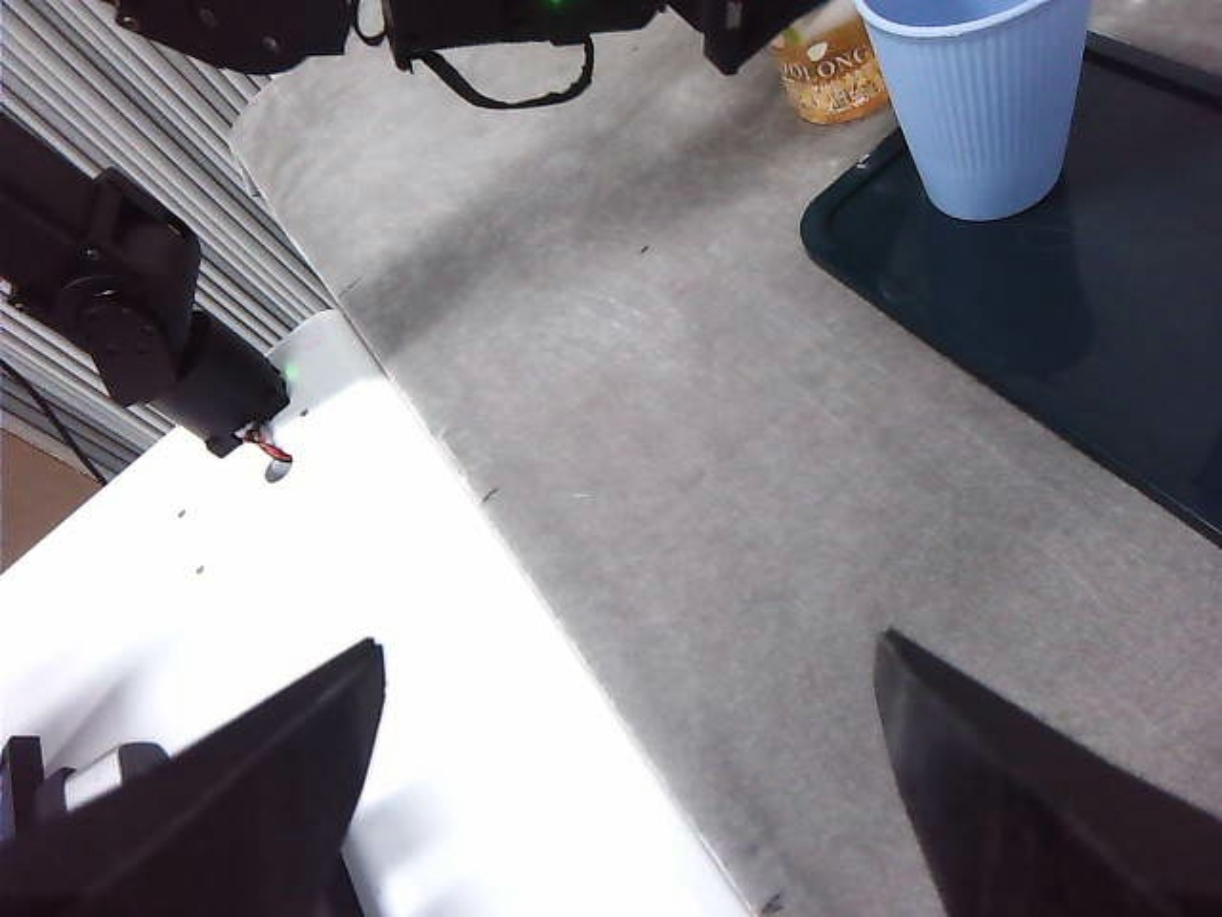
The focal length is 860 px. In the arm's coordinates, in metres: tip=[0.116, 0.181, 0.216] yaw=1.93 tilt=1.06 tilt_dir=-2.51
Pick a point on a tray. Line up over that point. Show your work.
Tray: pixel (1079, 304)
Where the gripper would land: (901, 890)
Error right in the picture ≈ 0.105 m
Error up in the picture ≈ 0.195 m
Picture right, in the arm's axes = (cos(yaw), sin(yaw)) = (cos(1.93), sin(1.93)) = (-0.352, 0.936)
Picture up, in the arm's axes = (-sin(yaw), cos(yaw)) = (-0.936, -0.352)
Move = error right * picture right + error up * picture up = 0.105 * (-0.352, 0.936) + 0.195 * (-0.936, -0.352) = (-0.219, 0.030) m
Goal = tip + move = (0.116, 0.181) + (-0.219, 0.030) = (-0.103, 0.211) m
Distance to move = sqrt((-0.219)^2 + 0.030^2) = 0.221 m
Already lined up (within 0.02 m)? 0.221 >= 0.02, so no
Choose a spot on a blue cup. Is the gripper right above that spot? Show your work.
Blue cup: pixel (982, 75)
Where the gripper would land: (901, 890)
Error right in the picture ≈ 0.089 m
Error up in the picture ≈ 0.235 m
Picture right, in the arm's axes = (cos(yaw), sin(yaw)) = (cos(1.93), sin(1.93)) = (-0.352, 0.936)
Picture up, in the arm's axes = (-sin(yaw), cos(yaw)) = (-0.936, -0.352)
Move = error right * picture right + error up * picture up = 0.089 * (-0.352, 0.936) + 0.235 * (-0.936, -0.352) = (-0.251, 0.001) m
Goal = tip + move = (0.116, 0.181) + (-0.251, 0.001) = (-0.135, 0.182) m
Distance to move = sqrt((-0.251)^2 + 0.001^2) = 0.251 m
Lined up (within 0.02 m)? 0.251 >= 0.02, so no
